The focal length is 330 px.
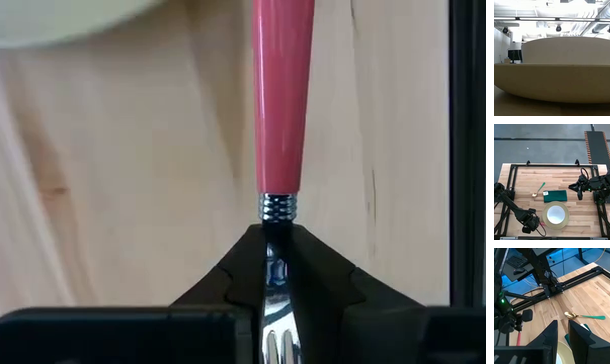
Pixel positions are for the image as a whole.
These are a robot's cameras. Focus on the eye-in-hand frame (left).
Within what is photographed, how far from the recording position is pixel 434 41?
168 millimetres

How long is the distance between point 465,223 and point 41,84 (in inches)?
9.75

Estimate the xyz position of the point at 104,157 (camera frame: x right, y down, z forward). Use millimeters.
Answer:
(-72, -13, 174)

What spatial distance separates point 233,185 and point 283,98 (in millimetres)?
100

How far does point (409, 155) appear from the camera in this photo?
182mm

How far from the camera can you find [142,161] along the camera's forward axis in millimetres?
175

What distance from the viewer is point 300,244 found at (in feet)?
0.29

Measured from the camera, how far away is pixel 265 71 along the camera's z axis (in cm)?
8.4

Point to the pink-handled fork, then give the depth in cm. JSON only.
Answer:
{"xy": [283, 101], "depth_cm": 8.6}

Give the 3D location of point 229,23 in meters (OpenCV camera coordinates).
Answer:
(-0.007, -0.078, 0.161)

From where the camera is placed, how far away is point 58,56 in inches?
6.33

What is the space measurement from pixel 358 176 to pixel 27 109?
177 millimetres

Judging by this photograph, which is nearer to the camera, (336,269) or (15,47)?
(336,269)

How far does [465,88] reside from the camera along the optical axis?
17.4cm

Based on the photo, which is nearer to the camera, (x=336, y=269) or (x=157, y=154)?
(x=336, y=269)

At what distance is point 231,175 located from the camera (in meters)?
0.18

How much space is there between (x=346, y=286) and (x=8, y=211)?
0.19 m

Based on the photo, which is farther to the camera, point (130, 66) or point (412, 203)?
point (412, 203)
